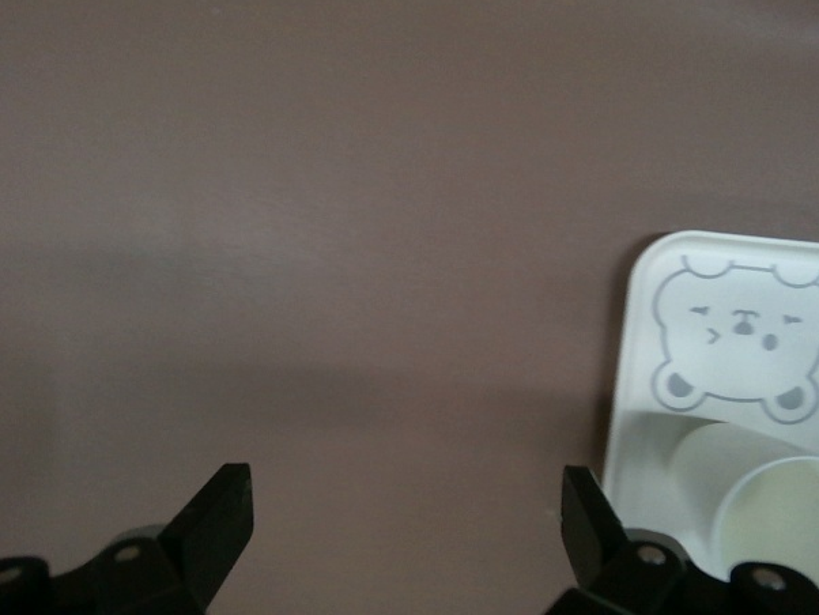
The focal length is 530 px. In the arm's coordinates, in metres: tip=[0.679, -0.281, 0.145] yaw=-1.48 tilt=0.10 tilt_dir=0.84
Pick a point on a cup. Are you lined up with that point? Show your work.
Cup: at (766, 500)
Where the gripper would land: (441, 393)
Gap right in the picture ≈ 0.189 m
Gap up in the picture ≈ -0.064 m
Picture right, in the arm's axes = (cos(yaw), sin(yaw)) = (cos(-1.48), sin(-1.48)) = (0.091, -0.996)
Picture up, in the arm's axes = (-sin(yaw), cos(yaw)) = (0.996, 0.091)
Move = gap right × picture right + gap up × picture up = 0.189 × (0.091, -0.996) + (-0.064) × (0.996, 0.091) = (-0.047, -0.194) m
Target = tip + move = (0.679, -0.281) + (-0.047, -0.194) = (0.632, -0.475) m
Length of the move = √((-0.047)² + (-0.194)²) = 0.200 m
Lined up (within 0.02 m)? 0.200 ≥ 0.02, so no
